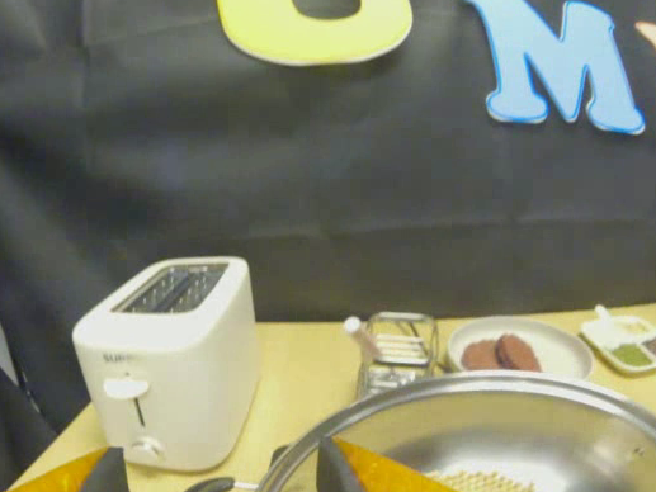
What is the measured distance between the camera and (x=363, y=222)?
2.136 feet

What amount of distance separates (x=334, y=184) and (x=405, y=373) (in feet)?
1.151

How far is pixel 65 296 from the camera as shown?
2.104ft

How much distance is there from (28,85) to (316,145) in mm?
524

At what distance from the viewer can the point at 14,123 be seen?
21.06 inches

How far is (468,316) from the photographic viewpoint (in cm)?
69.7

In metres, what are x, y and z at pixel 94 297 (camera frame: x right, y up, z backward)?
(-0.427, -0.106, -0.653)

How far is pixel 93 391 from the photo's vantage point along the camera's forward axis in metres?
0.295

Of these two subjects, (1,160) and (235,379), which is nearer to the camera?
(235,379)

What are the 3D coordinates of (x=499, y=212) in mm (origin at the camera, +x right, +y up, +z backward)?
(296, 67, -649)

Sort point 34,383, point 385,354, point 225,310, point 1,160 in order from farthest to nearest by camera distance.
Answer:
point 34,383
point 1,160
point 385,354
point 225,310

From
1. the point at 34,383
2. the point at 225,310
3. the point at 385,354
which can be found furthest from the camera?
the point at 34,383

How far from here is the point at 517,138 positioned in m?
0.621

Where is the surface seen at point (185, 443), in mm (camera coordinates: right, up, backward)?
(-120, -206, -314)

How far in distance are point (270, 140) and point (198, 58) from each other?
19.1 cm

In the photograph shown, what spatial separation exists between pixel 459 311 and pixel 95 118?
2.384 feet

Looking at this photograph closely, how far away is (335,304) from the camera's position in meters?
0.687

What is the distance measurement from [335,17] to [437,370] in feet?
2.022

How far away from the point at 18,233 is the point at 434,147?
748 millimetres

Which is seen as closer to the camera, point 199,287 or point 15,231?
point 199,287

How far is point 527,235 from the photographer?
653mm

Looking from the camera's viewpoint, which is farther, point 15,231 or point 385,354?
point 15,231

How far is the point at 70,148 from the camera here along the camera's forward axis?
22.39 inches
